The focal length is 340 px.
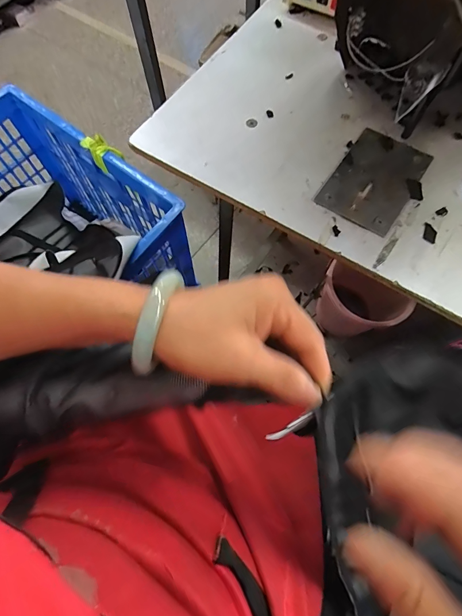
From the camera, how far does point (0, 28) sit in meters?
1.590

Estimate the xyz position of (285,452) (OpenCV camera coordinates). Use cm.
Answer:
(7.3, 19.3, 46.0)

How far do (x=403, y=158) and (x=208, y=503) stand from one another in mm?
464

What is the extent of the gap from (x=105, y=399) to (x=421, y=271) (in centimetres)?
34.2

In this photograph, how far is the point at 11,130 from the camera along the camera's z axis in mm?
931

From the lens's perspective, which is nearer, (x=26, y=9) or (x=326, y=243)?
(x=326, y=243)

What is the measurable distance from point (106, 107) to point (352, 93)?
1.437 meters

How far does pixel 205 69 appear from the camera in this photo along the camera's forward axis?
49.4 cm

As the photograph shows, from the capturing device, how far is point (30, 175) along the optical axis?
1048mm

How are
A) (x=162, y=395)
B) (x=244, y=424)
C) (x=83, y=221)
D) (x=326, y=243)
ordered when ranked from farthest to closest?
(x=83, y=221)
(x=244, y=424)
(x=326, y=243)
(x=162, y=395)

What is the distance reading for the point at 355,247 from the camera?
0.392 metres

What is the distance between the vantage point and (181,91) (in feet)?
1.563

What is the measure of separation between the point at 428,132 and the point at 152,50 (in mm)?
911

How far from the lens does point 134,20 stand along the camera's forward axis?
0.906 m

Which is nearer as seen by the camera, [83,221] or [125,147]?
[83,221]

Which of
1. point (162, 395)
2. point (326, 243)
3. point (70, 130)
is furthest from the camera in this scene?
point (70, 130)

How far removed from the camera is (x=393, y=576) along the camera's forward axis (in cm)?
14.5

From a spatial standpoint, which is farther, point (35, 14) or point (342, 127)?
point (35, 14)

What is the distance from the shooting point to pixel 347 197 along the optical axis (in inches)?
16.24

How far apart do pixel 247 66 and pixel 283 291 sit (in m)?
0.451

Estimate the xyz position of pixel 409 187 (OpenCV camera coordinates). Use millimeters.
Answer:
(216, -146, 417)

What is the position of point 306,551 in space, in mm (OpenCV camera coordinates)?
(80, 258, 364)

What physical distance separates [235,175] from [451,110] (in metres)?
0.304
